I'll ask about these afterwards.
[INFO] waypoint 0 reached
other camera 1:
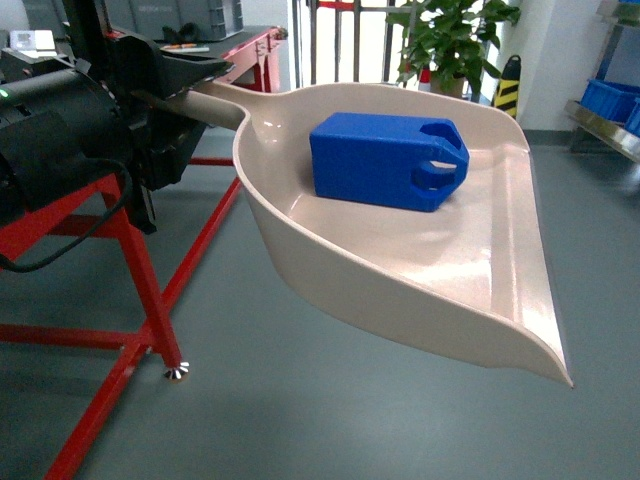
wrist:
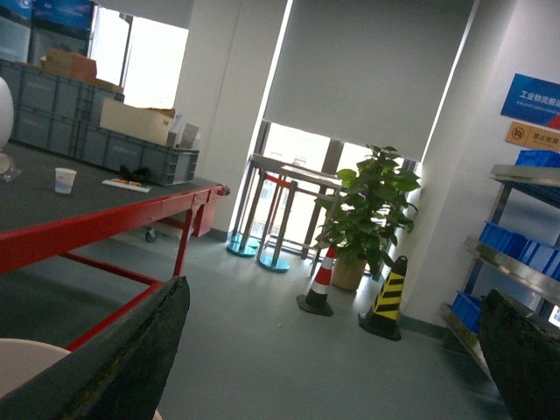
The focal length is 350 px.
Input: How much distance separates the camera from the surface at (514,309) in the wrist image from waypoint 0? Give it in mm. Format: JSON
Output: {"value_mm": 88}
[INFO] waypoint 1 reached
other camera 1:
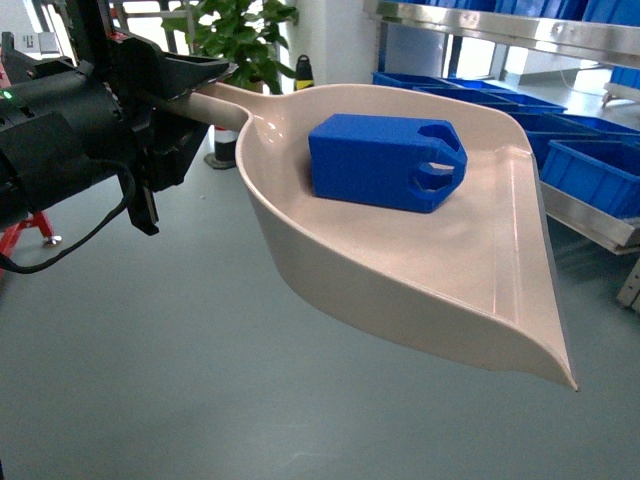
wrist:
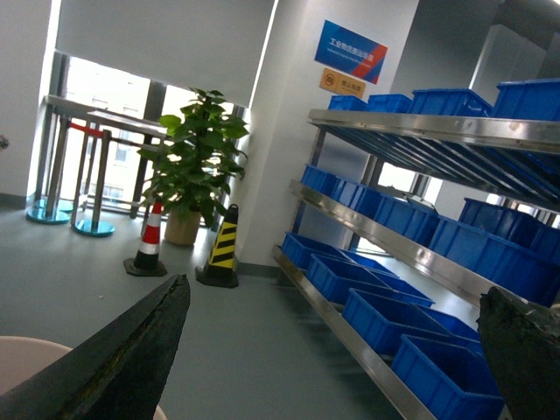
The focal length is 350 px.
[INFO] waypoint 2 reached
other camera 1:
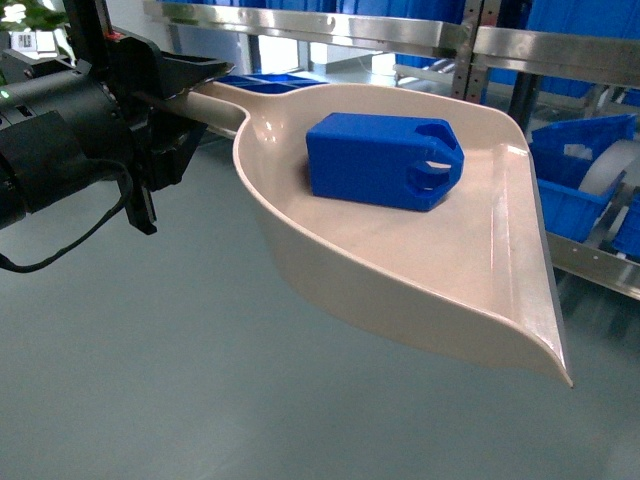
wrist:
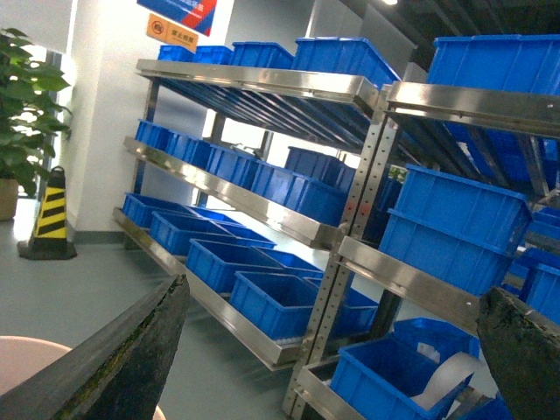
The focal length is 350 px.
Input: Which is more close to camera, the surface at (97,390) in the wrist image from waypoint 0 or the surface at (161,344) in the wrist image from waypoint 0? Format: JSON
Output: {"value": "surface at (97,390) in the wrist image from waypoint 0"}
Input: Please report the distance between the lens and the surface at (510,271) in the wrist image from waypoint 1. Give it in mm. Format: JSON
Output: {"value_mm": 1241}
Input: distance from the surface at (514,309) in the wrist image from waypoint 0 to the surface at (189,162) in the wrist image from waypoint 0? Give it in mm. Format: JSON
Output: {"value_mm": 2354}
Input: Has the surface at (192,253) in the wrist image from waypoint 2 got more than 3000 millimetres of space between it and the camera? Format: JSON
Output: {"value": false}
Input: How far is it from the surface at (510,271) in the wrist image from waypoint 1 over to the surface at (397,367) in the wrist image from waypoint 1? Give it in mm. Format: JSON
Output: {"value_mm": 674}
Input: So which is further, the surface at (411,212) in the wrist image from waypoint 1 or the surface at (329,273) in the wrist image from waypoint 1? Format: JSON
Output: {"value": "surface at (329,273) in the wrist image from waypoint 1"}
